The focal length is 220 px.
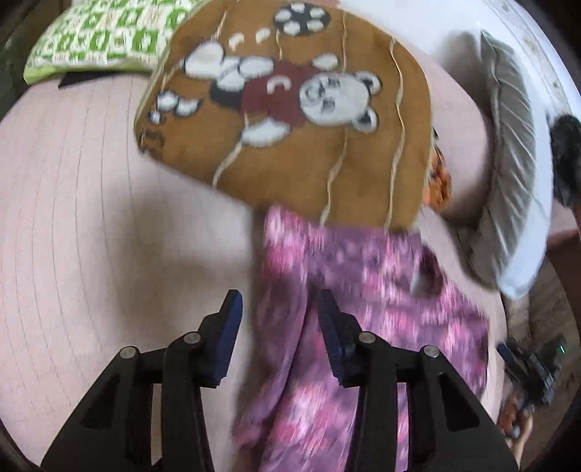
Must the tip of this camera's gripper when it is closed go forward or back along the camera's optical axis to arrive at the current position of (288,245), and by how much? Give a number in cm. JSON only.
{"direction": "forward", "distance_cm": 5.0}

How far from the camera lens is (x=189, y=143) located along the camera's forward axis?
0.193 meters

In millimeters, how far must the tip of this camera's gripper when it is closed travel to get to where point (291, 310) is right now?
35

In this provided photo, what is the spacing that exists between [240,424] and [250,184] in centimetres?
21.7

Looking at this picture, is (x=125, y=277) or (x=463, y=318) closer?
(x=125, y=277)

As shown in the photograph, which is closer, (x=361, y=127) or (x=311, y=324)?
(x=311, y=324)

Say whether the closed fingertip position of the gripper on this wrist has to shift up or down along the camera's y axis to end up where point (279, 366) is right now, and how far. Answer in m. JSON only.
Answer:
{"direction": "down", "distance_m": 0.055}

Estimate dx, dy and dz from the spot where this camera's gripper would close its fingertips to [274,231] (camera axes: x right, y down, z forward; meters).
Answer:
(-0.004, -0.040, 0.052)

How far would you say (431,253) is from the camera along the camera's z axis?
248mm

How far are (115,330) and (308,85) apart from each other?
0.316 meters

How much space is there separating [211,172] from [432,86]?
0.346m

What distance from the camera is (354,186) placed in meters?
0.215

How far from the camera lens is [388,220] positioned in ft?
0.711

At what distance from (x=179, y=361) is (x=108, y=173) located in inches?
8.54

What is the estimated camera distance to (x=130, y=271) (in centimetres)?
15.7

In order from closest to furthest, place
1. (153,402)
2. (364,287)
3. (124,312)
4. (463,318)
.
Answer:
1. (153,402)
2. (124,312)
3. (364,287)
4. (463,318)

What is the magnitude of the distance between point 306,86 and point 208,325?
0.854 ft

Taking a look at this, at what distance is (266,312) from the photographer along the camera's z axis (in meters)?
0.166

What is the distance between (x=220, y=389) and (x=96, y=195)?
0.215 m

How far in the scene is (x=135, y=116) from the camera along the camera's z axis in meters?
0.188

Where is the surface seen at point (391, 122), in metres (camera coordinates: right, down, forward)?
(0.130, -0.134, 0.211)

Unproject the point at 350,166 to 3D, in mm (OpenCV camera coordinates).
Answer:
(73, -74, 215)

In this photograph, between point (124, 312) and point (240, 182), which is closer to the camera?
point (124, 312)

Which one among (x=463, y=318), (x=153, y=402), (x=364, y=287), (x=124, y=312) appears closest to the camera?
(x=153, y=402)

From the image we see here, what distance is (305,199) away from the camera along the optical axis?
210mm

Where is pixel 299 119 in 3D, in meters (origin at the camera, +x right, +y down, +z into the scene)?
(0.021, -0.127, 0.217)

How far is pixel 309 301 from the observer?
0.167 metres
